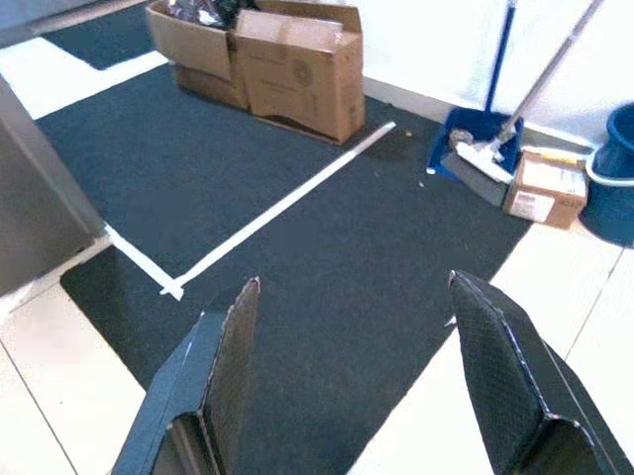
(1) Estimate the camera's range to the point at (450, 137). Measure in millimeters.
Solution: 1332
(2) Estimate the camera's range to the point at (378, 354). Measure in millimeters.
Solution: 881
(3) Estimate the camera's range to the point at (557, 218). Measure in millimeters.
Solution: 1082
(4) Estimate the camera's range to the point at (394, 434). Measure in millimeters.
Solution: 781
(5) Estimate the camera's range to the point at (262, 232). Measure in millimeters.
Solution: 1133
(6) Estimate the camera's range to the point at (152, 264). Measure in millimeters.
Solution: 1076
